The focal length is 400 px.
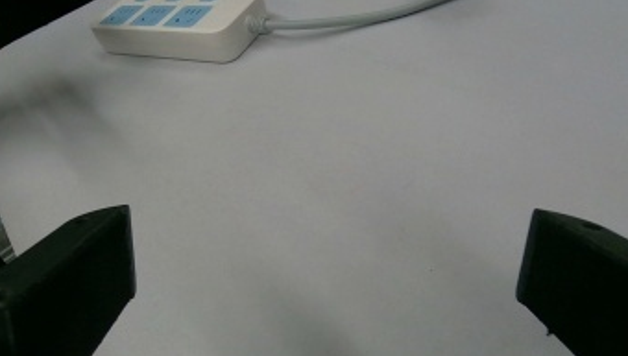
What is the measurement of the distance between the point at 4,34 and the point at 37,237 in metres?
0.39

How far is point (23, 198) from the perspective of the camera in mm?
267

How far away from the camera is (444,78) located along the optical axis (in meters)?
0.25

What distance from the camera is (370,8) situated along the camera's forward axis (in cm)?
32.2

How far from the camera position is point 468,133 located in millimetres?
222

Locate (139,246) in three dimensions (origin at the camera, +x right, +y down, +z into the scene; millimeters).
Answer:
(-98, 38, 218)

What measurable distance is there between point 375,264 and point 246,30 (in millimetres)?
223

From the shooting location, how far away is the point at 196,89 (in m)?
0.30

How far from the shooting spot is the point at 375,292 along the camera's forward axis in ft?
0.58

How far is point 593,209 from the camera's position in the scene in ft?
0.59

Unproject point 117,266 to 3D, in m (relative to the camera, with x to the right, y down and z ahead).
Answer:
(-0.042, 0.019, 0.082)

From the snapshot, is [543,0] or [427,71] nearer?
[427,71]

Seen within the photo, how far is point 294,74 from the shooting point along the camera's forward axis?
28.9cm

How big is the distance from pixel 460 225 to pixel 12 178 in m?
0.31

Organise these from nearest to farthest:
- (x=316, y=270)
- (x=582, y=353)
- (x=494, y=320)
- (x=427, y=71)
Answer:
(x=582, y=353) < (x=494, y=320) < (x=316, y=270) < (x=427, y=71)

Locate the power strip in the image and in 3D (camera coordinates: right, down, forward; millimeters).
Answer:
[178,24], at (-109, -123, 317)

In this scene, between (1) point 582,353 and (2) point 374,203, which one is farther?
(2) point 374,203

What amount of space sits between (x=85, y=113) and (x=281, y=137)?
18.5 centimetres
